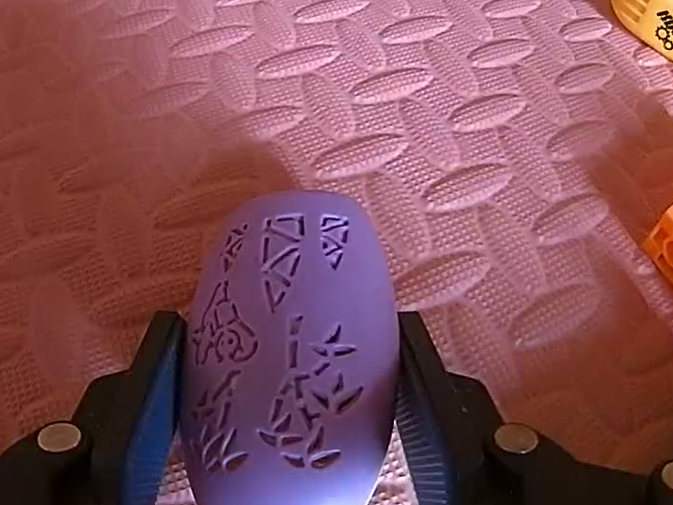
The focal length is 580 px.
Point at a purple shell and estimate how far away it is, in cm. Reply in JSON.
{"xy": [289, 356], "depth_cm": 9.6}
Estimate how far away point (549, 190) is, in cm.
15.3
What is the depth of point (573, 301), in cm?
13.1
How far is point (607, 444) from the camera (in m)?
0.108
